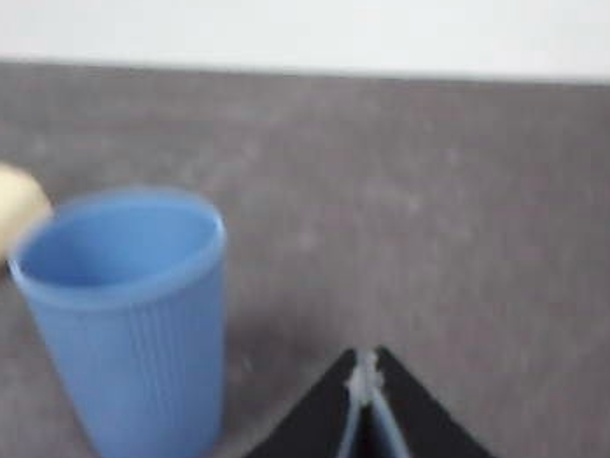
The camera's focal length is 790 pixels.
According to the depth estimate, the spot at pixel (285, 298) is 46.5 cm from the camera.
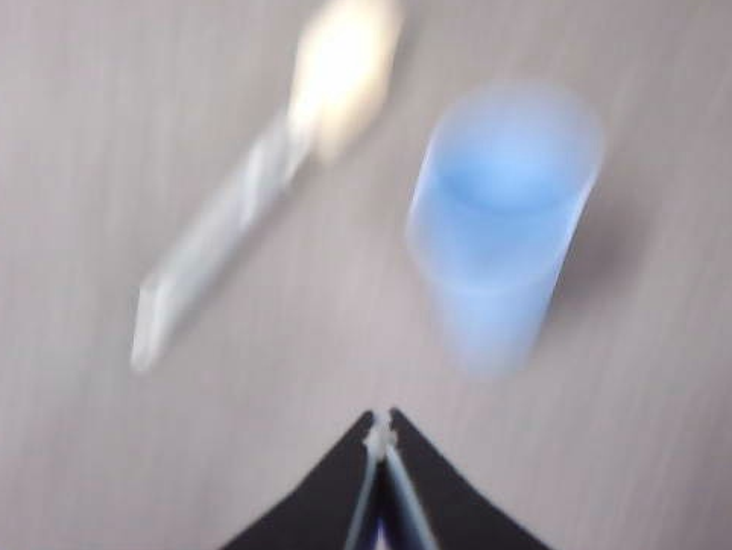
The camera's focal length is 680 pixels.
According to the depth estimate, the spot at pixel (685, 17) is 54.4 cm from the camera.
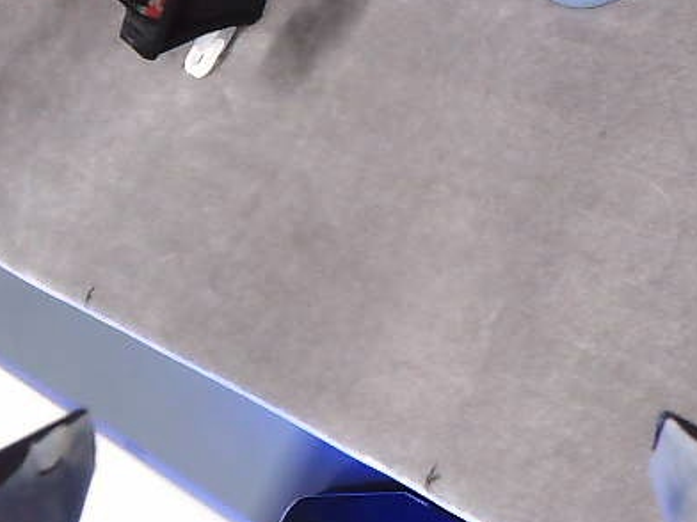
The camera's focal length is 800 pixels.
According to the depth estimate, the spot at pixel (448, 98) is 38.2 cm from the camera.
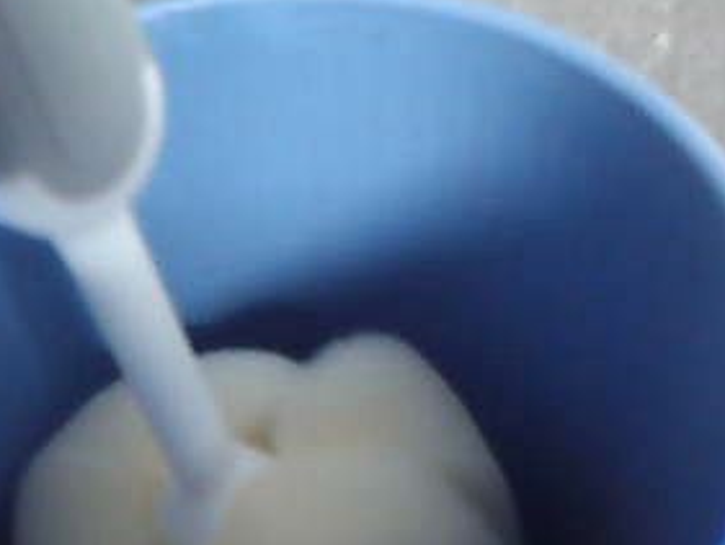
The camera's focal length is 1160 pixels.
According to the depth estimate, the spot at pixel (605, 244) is 10.2 cm from the camera.
